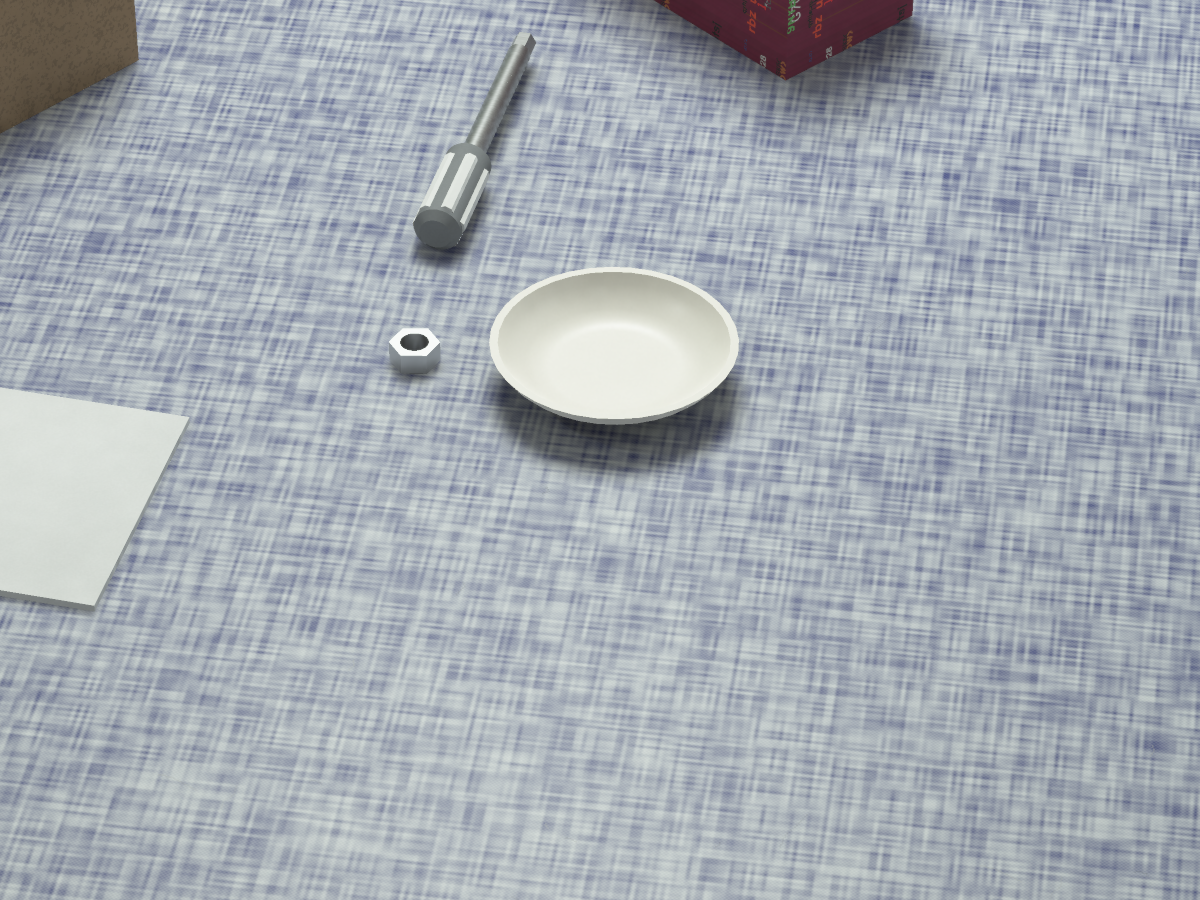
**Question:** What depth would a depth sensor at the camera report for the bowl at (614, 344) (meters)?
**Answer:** About 1.52 m.

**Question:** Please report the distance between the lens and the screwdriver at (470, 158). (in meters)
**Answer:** Looks like 1.58 m.

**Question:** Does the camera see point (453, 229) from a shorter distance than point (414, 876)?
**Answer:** Nope.

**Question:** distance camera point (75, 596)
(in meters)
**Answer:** Roughly 1.41 m.

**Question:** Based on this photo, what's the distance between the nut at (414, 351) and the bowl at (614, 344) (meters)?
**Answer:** About 0.07 m apart.

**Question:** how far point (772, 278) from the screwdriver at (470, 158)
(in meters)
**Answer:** ~0.12 m

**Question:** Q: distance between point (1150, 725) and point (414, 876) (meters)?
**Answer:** Close to 0.25 m.

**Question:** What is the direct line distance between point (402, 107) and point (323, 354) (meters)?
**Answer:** I get 0.16 m.

